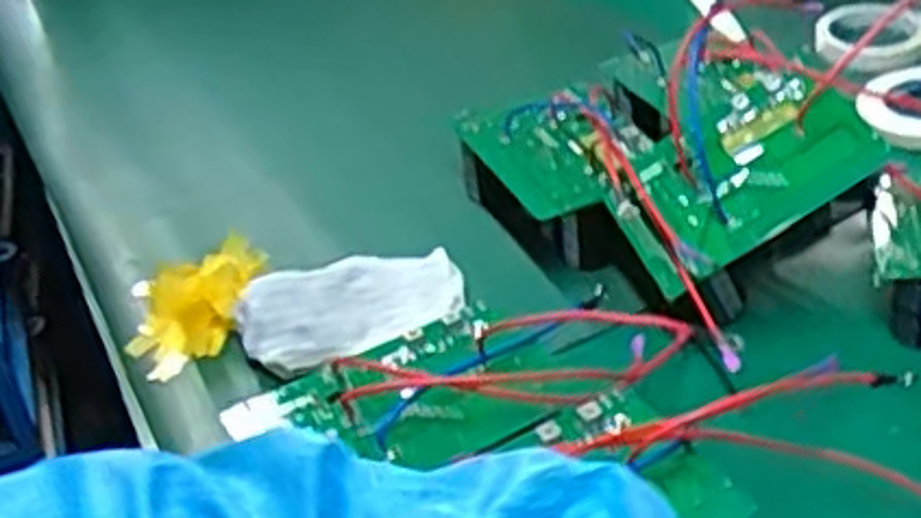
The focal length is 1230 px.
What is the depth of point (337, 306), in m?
0.74
